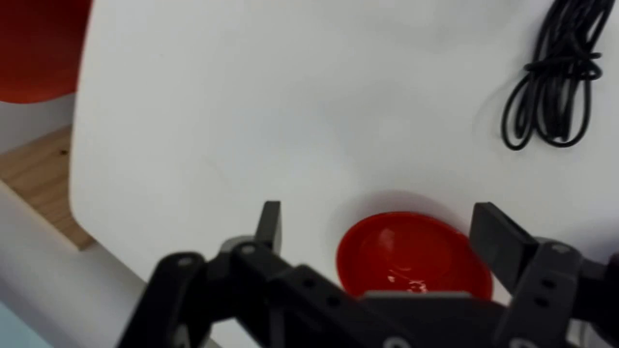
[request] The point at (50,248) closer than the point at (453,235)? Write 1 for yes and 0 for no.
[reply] 0
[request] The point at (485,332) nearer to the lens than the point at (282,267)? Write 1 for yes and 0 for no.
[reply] 1
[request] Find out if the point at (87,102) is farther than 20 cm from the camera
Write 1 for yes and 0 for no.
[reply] 1
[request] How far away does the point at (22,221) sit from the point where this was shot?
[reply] Around 74.2 cm.
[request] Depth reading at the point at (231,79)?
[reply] Around 43.0 cm.
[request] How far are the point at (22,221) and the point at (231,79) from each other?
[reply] Around 63.2 cm.
